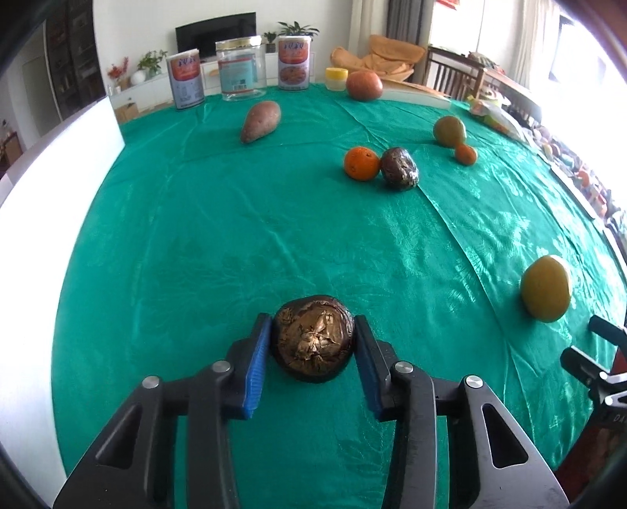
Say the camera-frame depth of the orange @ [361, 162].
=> About 19.1 cm from the camera.
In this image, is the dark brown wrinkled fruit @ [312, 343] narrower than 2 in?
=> yep
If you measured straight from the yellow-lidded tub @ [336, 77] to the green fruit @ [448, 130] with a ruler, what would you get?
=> My estimate is 26.4 cm.
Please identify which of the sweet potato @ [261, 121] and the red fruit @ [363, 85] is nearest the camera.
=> The sweet potato.
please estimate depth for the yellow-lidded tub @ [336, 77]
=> Close to 37.9 cm.
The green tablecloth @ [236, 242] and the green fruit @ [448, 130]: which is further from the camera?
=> The green fruit is more distant.
